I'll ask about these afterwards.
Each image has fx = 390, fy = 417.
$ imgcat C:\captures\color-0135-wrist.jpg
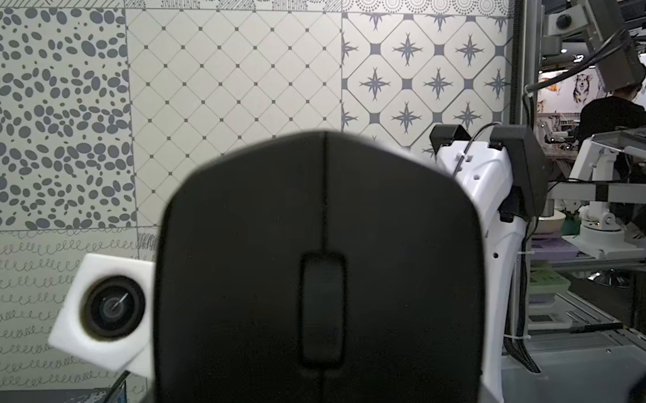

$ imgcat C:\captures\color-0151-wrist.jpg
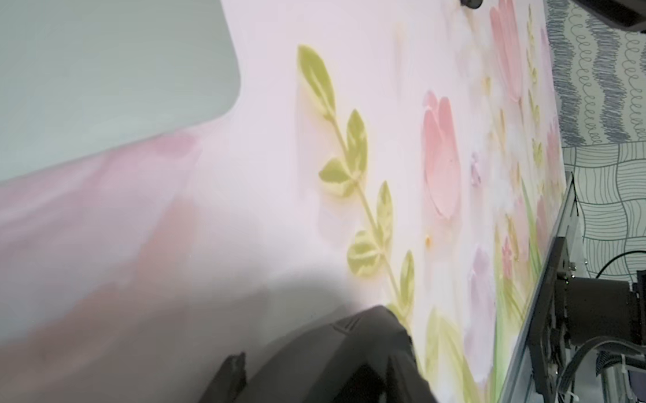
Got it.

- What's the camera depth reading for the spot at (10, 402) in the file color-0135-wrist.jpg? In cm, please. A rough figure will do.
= 60
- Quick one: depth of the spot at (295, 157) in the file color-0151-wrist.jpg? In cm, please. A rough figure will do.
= 12
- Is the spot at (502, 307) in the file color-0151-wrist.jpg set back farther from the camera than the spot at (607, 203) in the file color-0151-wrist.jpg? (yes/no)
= no
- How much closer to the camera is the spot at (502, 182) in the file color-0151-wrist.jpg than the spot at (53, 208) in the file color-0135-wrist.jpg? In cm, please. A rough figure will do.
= 35
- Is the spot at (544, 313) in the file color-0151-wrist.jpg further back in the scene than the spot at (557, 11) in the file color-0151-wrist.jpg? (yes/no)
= no
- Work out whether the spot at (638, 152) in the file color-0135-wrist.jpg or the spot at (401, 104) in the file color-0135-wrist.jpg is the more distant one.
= spot at (401, 104) in the file color-0135-wrist.jpg
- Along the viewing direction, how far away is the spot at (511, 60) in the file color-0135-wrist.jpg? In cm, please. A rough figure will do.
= 71
